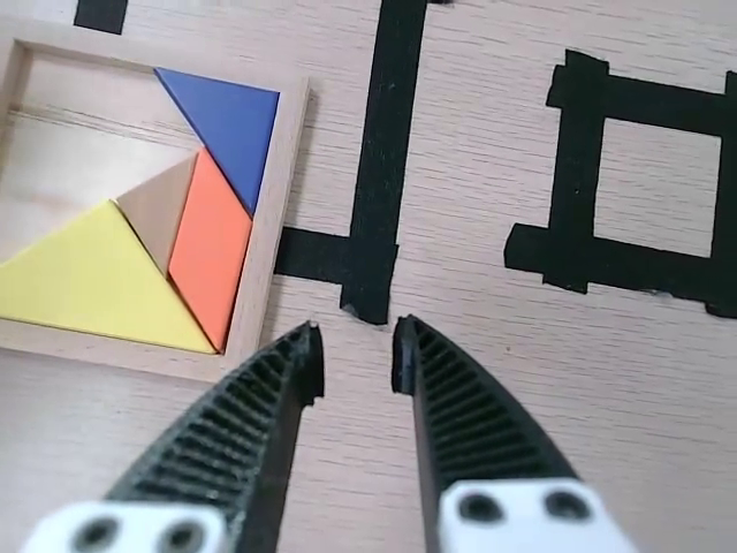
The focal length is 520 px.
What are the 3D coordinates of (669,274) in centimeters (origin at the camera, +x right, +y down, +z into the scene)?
(12.4, 0.3, 21.2)

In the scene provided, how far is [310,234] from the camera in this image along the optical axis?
20.4 cm

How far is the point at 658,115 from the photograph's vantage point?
218 mm

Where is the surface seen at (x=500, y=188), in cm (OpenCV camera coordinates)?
(5.6, -3.2, 21.1)

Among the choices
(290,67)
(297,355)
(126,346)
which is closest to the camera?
(297,355)

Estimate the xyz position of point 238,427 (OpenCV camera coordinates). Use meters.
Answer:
(-0.023, 0.030, 0.098)

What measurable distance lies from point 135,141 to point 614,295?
0.198m

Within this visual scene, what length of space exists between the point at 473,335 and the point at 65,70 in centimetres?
19.0

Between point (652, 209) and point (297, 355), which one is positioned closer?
point (297, 355)

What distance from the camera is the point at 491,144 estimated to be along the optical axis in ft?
0.697

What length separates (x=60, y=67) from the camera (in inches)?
8.02

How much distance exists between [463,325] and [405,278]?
0.029 meters

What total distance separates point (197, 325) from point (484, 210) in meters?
0.119

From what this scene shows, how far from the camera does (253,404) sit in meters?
0.104

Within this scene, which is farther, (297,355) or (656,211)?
(656,211)

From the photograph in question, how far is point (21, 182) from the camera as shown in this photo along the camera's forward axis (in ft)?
0.651

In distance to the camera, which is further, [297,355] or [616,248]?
[616,248]

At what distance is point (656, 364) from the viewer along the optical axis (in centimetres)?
20.8

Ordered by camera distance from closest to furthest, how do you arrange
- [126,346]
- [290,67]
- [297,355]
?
[297,355] → [126,346] → [290,67]

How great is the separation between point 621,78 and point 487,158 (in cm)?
6.7

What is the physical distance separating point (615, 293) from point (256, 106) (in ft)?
0.523

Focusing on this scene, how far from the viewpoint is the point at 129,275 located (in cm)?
19.0

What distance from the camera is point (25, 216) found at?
197 millimetres
